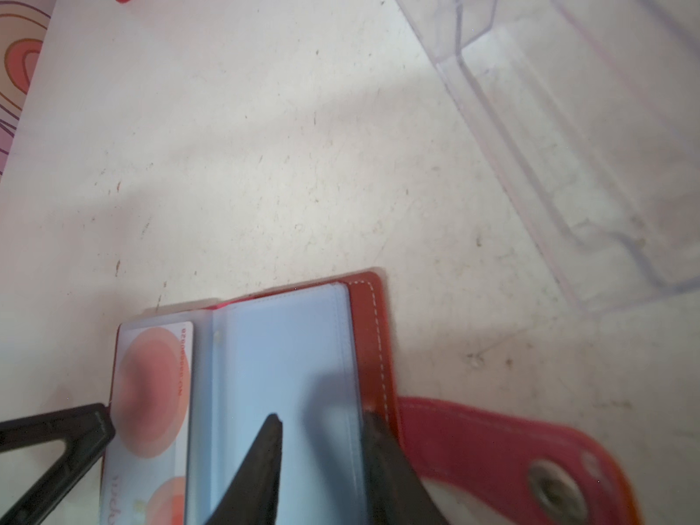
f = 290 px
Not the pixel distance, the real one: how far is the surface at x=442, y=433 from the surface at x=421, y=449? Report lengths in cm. 0.8
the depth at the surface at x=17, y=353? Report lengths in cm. 22.0
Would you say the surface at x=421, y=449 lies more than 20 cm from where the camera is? No
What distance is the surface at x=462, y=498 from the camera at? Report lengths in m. 0.090
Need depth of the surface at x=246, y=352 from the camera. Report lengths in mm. 118
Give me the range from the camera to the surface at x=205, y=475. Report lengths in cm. 11.3
